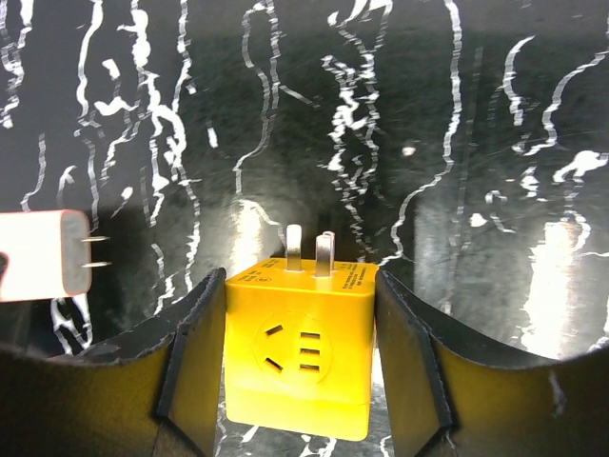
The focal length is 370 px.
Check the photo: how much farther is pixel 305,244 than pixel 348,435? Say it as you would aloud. thirteen centimetres
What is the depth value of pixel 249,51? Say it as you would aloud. nineteen centimetres
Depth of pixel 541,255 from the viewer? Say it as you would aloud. eighteen centimetres
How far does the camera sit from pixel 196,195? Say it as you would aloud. twenty centimetres
